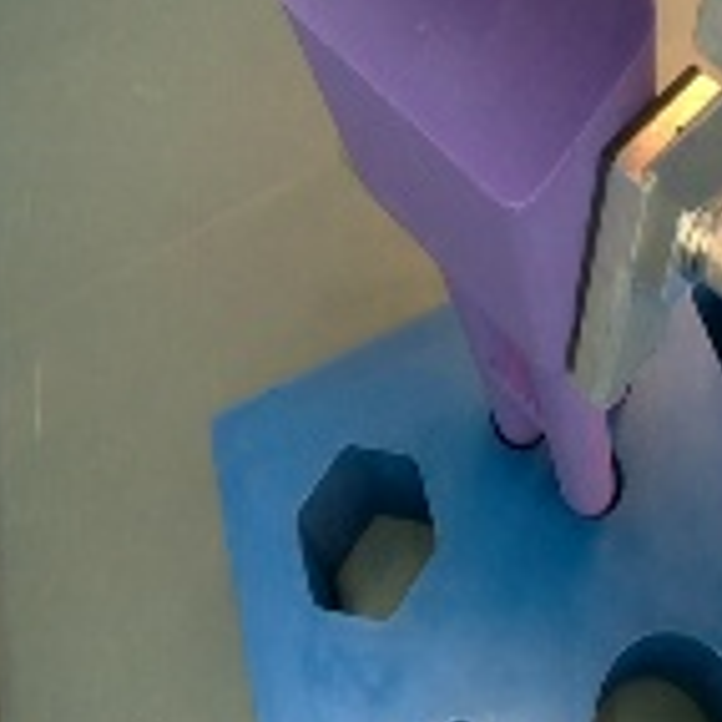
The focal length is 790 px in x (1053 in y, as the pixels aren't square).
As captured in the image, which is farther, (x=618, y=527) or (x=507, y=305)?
(x=618, y=527)

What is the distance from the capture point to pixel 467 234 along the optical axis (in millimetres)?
129

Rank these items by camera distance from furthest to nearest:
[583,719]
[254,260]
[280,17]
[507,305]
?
[280,17] > [254,260] > [583,719] > [507,305]

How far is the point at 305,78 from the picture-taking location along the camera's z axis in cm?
37.8

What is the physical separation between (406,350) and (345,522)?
0.051 metres

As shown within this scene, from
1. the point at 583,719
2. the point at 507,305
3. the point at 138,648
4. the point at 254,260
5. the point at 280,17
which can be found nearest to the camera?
the point at 507,305

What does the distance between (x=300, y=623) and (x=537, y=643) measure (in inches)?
2.74

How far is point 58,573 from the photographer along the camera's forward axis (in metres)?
0.316

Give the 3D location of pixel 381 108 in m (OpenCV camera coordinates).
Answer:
(0.003, -0.030, 0.126)

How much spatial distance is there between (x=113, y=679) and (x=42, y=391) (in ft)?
0.338

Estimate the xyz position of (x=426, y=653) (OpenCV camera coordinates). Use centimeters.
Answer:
(1.9, 6.3, 22.3)

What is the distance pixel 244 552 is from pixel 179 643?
66 mm

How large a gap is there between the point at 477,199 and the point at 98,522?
0.804ft

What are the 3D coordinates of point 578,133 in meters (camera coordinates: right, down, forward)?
(0.031, -0.024, 0.110)

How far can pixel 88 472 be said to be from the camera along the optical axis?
32.9 centimetres

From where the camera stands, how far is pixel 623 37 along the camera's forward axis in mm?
113

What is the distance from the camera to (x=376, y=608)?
27.8 centimetres

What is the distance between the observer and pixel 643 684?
251 mm

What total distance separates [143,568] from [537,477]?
158 millimetres

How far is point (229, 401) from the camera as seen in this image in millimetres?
326

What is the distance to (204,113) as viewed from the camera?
0.384 meters

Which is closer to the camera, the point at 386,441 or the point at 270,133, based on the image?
the point at 386,441

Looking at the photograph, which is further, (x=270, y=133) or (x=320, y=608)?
(x=270, y=133)
